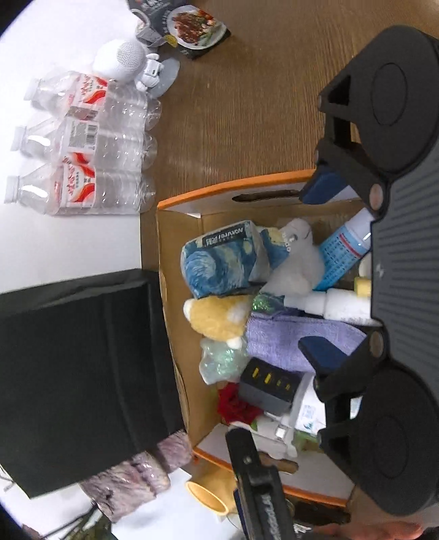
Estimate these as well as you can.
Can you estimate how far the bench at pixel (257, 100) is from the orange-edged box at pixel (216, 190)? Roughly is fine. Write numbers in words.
Fourteen centimetres

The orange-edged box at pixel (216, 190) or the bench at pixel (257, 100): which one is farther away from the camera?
The bench

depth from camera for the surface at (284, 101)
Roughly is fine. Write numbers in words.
Twenty-three centimetres

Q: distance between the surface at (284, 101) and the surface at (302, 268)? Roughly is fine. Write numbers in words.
Nineteen centimetres

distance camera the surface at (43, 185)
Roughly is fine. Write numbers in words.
Twenty-two centimetres

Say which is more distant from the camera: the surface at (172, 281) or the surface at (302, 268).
The surface at (172, 281)

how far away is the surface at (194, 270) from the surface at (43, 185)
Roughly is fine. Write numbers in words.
Twenty-three centimetres

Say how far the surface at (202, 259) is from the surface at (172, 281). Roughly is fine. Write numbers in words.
Nine centimetres

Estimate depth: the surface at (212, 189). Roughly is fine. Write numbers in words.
Twenty centimetres

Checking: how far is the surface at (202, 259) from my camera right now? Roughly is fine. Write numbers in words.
Nineteen centimetres

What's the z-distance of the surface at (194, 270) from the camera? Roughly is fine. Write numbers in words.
Nineteen centimetres

